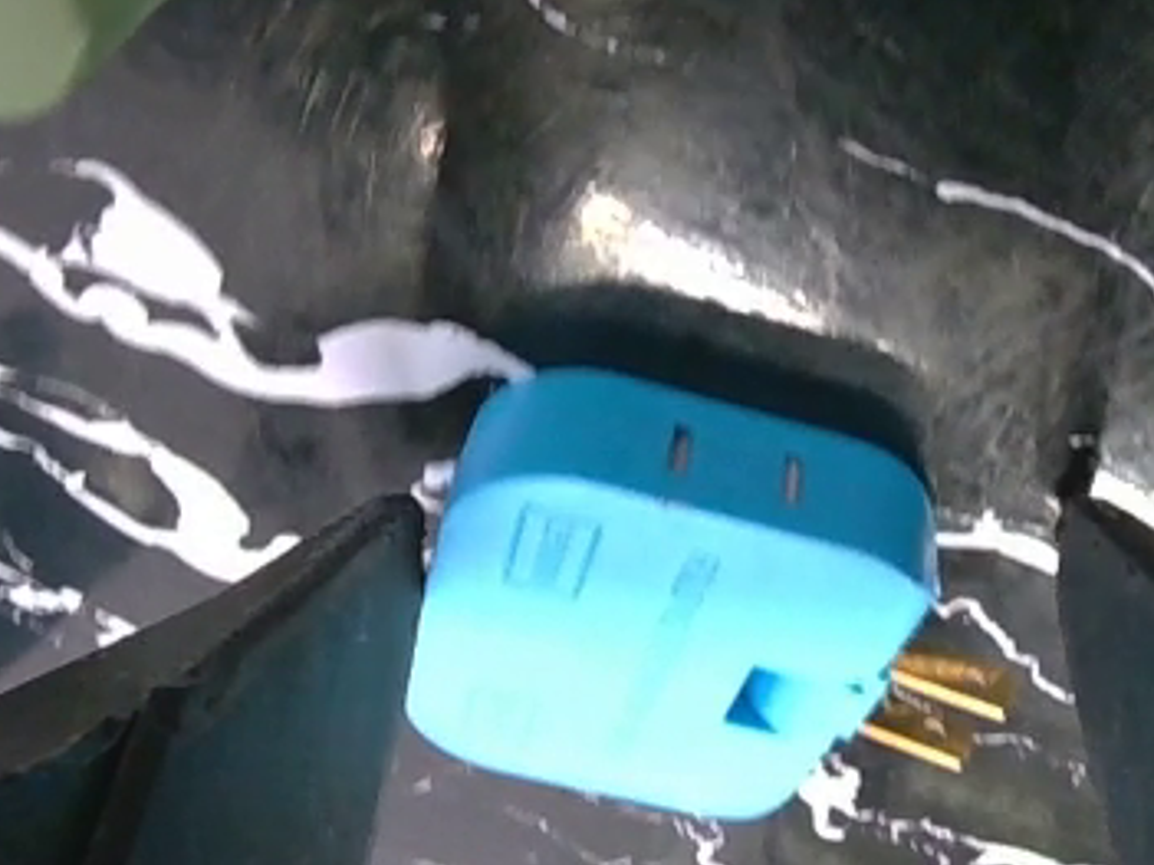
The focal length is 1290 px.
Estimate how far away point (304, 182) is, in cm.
12.9
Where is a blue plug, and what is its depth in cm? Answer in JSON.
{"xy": [678, 590], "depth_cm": 14.2}
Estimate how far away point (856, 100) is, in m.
0.12
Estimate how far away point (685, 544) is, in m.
0.14
